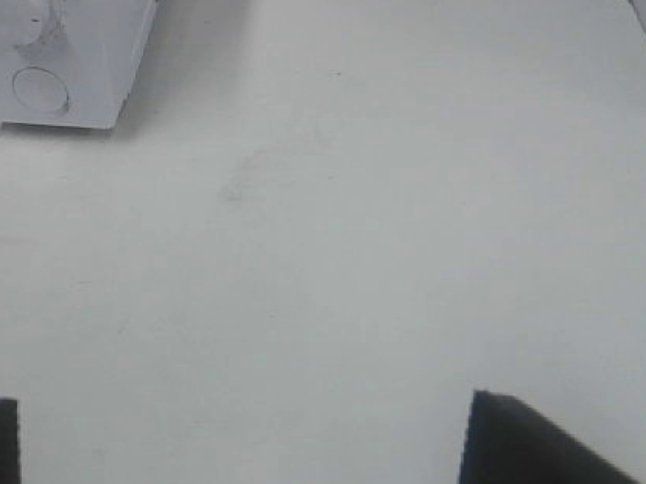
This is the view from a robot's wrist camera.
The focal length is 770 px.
1. Say right or left: where is the round button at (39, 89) relative to the gripper jaws in the photo?
Left
2. Should the gripper go down or up in the frame to widen its gap from the microwave at (25, 7)?
Down
3. In this frame, does nudging the microwave at (25, 7) right put more distance between it and the gripper? Answer yes or no.
No
